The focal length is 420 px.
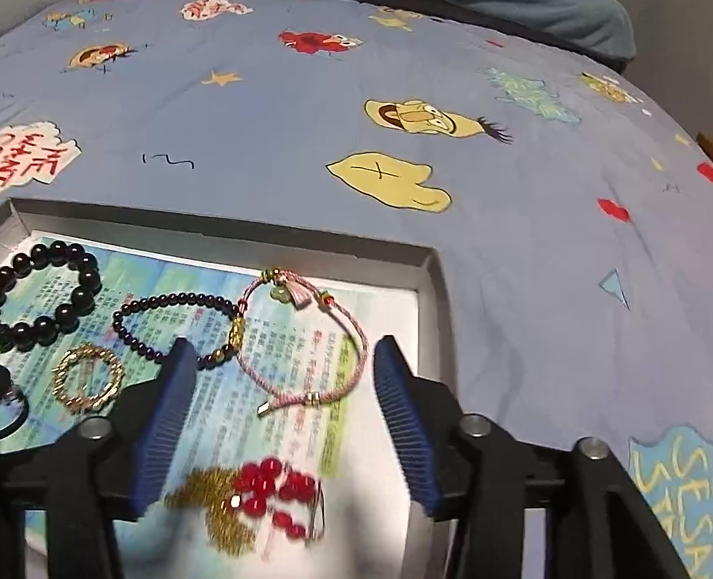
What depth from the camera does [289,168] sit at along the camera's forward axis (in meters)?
0.32

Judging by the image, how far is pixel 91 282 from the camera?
0.21 metres

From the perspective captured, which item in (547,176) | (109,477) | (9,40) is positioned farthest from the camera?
(9,40)

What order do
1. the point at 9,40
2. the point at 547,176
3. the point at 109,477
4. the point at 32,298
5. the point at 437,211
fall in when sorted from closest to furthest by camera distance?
the point at 109,477, the point at 32,298, the point at 437,211, the point at 547,176, the point at 9,40

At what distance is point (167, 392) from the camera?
8.9 cm

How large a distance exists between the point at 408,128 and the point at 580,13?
0.82m

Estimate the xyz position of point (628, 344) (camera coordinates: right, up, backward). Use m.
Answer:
(0.190, -0.043, -0.242)

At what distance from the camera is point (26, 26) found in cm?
54.0

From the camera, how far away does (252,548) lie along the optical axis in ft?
0.47

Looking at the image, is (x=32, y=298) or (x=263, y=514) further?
(x=32, y=298)

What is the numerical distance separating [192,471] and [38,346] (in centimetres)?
11.7

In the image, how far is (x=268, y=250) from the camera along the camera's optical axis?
9.12 inches

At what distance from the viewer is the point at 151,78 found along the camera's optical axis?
1.381 ft

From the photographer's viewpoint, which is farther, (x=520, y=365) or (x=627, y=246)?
(x=627, y=246)

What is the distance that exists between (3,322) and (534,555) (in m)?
0.31

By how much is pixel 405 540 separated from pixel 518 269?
0.625 ft

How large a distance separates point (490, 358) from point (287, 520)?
135mm

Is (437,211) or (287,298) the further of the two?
(437,211)

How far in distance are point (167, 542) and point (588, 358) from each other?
246 mm

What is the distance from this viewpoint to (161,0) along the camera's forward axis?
2.227 feet

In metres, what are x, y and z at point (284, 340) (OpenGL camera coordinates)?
(-0.037, -0.027, -0.214)

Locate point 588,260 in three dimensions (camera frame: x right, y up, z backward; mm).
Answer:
(186, 18, -293)

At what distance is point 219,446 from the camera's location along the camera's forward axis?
0.17m
